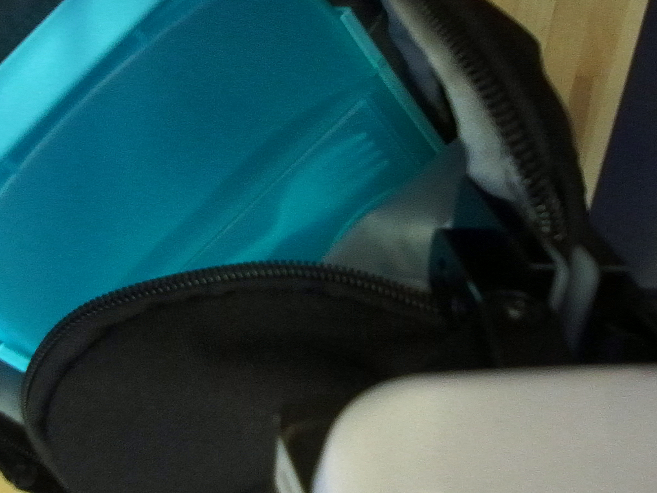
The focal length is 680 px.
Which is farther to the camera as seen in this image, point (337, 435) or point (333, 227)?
point (333, 227)

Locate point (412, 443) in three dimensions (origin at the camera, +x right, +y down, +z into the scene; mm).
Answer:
(9, 21, 75)

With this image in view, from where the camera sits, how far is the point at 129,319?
16.4 cm

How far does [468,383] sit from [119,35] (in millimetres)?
187

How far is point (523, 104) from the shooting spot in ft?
0.481

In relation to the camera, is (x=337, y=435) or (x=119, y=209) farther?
(x=119, y=209)

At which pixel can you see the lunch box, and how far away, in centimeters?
(185,126), 24.2 centimeters

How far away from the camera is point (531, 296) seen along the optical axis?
12.3 centimetres

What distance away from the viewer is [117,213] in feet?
0.799

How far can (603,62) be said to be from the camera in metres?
0.456

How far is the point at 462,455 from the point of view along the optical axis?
2.93 inches

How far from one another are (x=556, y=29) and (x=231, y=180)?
0.885 feet

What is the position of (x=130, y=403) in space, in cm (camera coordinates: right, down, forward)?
(-5.0, 3.9, 16.8)

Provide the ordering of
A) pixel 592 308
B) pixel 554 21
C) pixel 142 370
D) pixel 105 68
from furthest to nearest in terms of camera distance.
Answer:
1. pixel 554 21
2. pixel 105 68
3. pixel 142 370
4. pixel 592 308

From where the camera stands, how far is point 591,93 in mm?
465

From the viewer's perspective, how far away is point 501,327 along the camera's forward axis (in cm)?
11.4

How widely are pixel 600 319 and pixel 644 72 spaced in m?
0.580

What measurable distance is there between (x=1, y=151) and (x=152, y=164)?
5.3 cm
